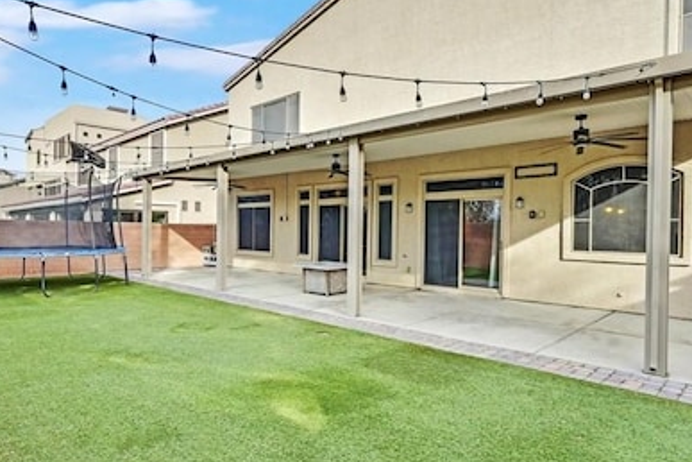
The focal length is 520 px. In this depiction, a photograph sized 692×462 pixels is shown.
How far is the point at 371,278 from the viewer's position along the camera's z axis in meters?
10.5

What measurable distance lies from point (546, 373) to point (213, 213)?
53.0ft

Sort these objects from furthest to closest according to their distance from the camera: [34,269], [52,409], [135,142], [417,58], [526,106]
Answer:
[135,142]
[34,269]
[417,58]
[526,106]
[52,409]

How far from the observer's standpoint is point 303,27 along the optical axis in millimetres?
11958

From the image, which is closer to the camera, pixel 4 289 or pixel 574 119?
pixel 574 119

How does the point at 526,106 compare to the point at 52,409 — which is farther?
the point at 526,106

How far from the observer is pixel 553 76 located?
8.10 m

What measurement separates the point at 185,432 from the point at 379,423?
1.21 metres

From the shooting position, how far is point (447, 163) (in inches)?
367

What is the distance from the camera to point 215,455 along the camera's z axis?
2.76 metres

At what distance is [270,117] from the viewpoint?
1274cm

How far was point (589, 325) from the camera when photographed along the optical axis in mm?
6633

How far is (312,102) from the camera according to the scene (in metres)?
11.6

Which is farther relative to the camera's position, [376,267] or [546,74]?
[376,267]

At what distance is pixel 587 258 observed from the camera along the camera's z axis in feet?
25.8

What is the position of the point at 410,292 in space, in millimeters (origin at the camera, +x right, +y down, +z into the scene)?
(1087, 1080, 9240)

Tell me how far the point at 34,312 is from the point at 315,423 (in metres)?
5.43

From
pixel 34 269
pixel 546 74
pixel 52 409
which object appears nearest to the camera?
pixel 52 409

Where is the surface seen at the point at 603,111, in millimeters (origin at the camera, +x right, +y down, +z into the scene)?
(2773, -1295, 5984)

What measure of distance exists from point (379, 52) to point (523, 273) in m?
5.00

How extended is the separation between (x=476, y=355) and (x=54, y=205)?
13.2 m

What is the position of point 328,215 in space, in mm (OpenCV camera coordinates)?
(-436, -336, 11548)

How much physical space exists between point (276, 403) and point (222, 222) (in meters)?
5.84
